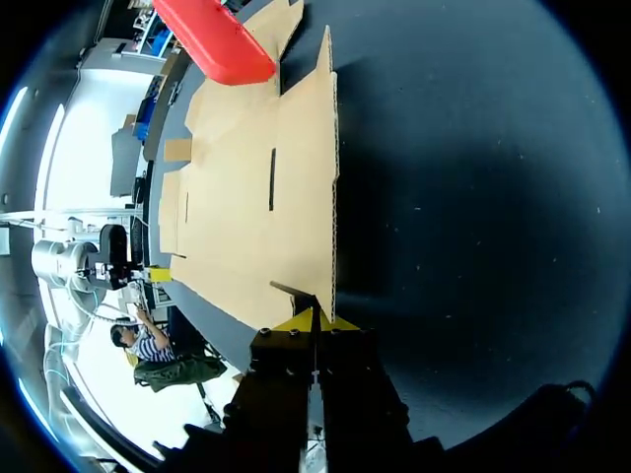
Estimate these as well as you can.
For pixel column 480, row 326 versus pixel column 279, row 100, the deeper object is pixel column 279, row 100.
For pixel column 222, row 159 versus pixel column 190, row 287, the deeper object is pixel column 190, row 287.
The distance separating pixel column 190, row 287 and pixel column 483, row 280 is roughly 29 centimeters.
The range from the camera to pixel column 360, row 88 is 9 centimeters.
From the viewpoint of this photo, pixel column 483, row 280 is 6 centimeters away.
